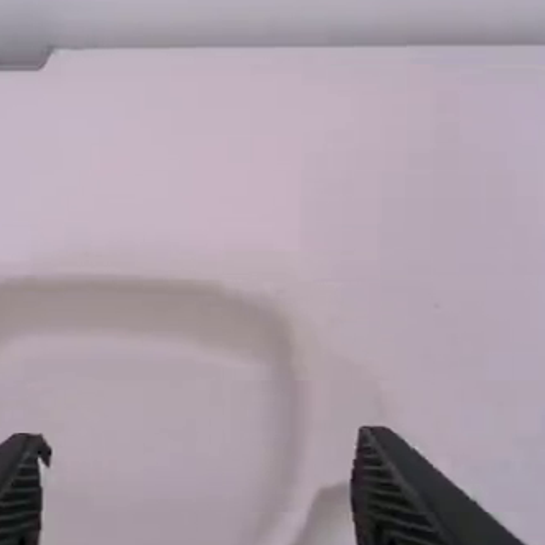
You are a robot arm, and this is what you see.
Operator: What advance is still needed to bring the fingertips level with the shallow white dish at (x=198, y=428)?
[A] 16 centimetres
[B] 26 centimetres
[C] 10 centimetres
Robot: [A] 16 centimetres
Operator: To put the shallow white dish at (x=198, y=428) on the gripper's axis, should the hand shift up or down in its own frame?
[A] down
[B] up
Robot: [A] down
